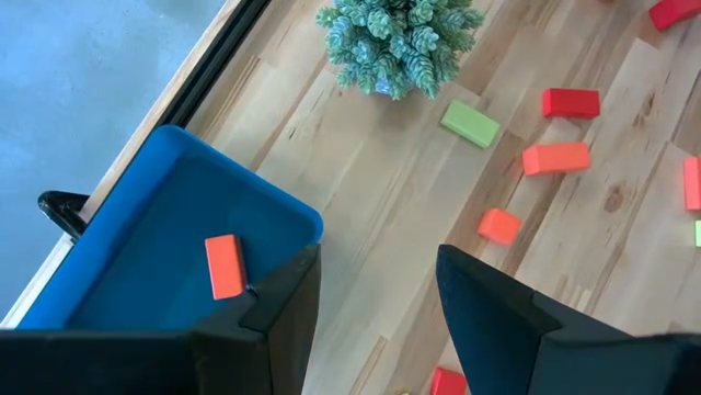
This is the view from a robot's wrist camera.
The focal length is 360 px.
With the gripper as reference, the blue bin at pixel (x=144, y=229) sits to the left.
The fingertips would draw level with the blue bin at pixel (x=144, y=229) after a forward move of 25.1 cm.
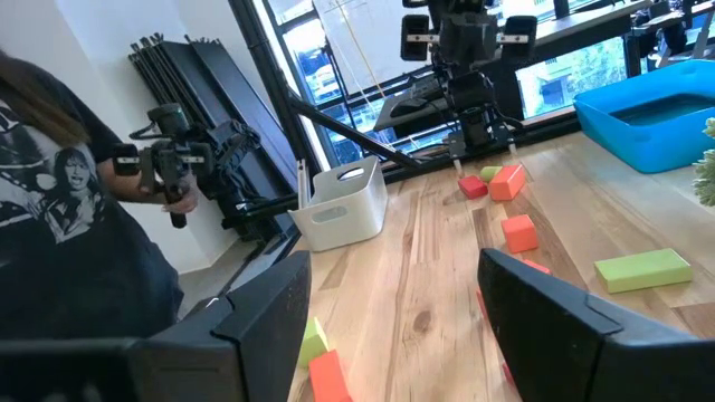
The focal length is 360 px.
With the gripper as reference, the white basket at pixel (x=341, y=204) sits to the left.
The fingertips would draw level with the white basket at pixel (x=341, y=204) after a forward move of 41.2 cm.
